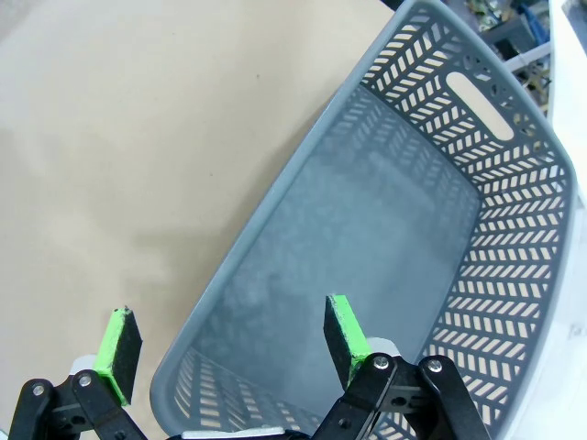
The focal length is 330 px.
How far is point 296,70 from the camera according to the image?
0.906ft

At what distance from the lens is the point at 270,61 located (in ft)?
0.88

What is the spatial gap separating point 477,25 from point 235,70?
2451 mm

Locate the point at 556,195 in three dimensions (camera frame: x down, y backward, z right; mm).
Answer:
(-30, -239, 243)

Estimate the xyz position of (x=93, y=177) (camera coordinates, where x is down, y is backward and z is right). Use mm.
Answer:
(-37, -214, -149)

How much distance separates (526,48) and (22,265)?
7.539ft

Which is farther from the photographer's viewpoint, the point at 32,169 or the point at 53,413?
the point at 32,169

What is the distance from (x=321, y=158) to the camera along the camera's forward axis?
0.27 meters

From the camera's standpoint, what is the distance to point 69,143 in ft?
0.69

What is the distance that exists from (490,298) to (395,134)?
17.5 cm

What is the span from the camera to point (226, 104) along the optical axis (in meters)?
0.25

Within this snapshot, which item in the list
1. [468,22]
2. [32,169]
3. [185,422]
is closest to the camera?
[185,422]

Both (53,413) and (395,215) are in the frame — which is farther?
(395,215)

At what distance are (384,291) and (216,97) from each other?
8.49 inches

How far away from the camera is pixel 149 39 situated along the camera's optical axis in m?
0.24

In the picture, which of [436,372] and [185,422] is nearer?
[436,372]

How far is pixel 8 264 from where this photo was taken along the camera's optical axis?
0.610ft

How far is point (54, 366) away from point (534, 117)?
430 mm

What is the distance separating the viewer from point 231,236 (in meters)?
0.24

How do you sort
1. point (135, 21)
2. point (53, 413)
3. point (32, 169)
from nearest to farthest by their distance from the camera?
point (53, 413)
point (32, 169)
point (135, 21)

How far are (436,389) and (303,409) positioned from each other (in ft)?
0.63

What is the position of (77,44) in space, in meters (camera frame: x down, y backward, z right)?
(-0.160, -0.215, -0.188)

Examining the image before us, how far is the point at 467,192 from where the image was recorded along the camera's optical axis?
32.3 centimetres
